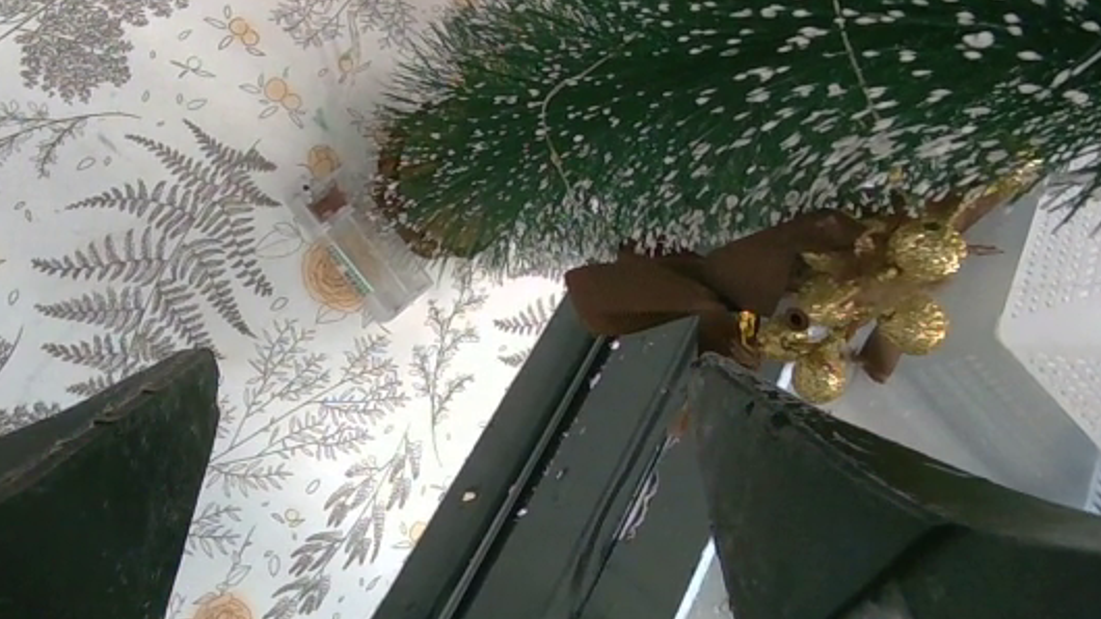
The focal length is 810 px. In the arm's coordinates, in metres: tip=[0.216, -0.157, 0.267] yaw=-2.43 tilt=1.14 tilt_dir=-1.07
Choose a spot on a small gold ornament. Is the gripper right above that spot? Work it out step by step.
Small gold ornament: pixel (927, 250)
Going straight down, the gripper lands at: (212, 419)
Gap right in the image ~ 0.070 m
Gap up in the image ~ 0.021 m
Image right, in the arm's axes = (cos(yaw), sin(yaw)) = (cos(-2.43), sin(-2.43)) = (-0.757, -0.653)
Image up, in the arm's axes = (-sin(yaw), cos(yaw)) = (0.653, -0.757)
Move = gap right * image right + gap up * image up = 0.070 * (-0.757, -0.653) + 0.021 * (0.653, -0.757) = (-0.039, -0.062) m
Target = tip + move = (0.216, -0.157) + (-0.039, -0.062) = (0.177, -0.219) m
Distance to move = sqrt((-0.039)**2 + (-0.062)**2) = 0.073 m
Lined up (within 0.02 m)? 0.073 >= 0.02, so no
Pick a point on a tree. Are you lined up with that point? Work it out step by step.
Tree: pixel (844, 19)
Going straight down, the gripper lands at: (212, 419)
Gap right in the image ~ 0.045 m
Gap up in the image ~ 0.056 m
Image right, in the arm's axes = (cos(yaw), sin(yaw)) = (cos(-2.43), sin(-2.43)) = (-0.757, -0.653)
Image up, in the arm's axes = (-sin(yaw), cos(yaw)) = (0.653, -0.757)
Move = gap right * image right + gap up * image up = 0.045 * (-0.757, -0.653) + 0.056 * (0.653, -0.757) = (0.003, -0.072) m
Target = tip + move = (0.216, -0.157) + (0.003, -0.072) = (0.219, -0.229) m
Distance to move = sqrt(0.003**2 + (-0.072)**2) = 0.072 m
Lined up (within 0.02 m)? 0.072 >= 0.02, so no
